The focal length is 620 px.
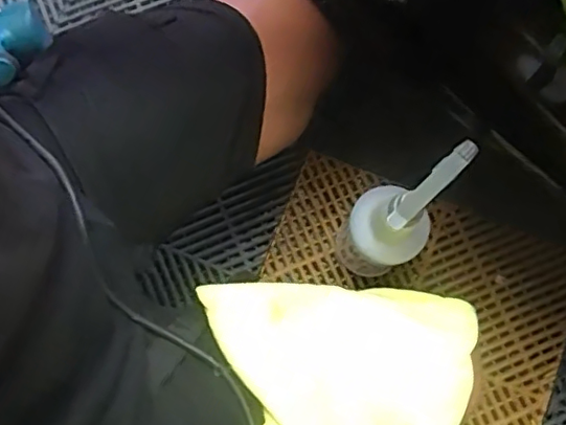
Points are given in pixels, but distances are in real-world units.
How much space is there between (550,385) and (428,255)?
21.9 centimetres

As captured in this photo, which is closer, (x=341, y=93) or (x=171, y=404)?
(x=171, y=404)

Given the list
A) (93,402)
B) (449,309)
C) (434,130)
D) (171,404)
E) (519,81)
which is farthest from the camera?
(434,130)

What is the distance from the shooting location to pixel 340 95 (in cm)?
74.0

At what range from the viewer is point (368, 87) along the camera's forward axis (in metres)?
0.700

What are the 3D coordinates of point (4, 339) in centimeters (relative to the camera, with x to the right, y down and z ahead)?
(-14.0, 6.4, 30.9)

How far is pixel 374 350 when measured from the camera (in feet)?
1.706

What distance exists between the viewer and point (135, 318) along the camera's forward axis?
0.491 meters

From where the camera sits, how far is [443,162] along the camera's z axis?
1.716 feet

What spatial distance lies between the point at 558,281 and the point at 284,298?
0.439 meters

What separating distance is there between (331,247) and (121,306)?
0.378 m

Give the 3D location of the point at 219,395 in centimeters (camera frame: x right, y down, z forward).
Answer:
(-5.1, 14.6, 49.1)

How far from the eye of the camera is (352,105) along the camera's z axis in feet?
2.435

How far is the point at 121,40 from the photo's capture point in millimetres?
540

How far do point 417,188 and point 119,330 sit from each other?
0.899 ft

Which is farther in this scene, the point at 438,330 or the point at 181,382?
the point at 438,330

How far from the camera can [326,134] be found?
809 millimetres

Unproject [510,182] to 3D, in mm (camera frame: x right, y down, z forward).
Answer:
(228, -30, 621)

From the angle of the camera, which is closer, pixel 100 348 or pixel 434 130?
pixel 100 348

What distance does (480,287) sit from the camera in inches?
31.54

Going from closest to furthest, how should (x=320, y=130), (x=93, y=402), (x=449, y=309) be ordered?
(x=93, y=402) → (x=449, y=309) → (x=320, y=130)

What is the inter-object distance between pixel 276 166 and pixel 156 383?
0.435 meters
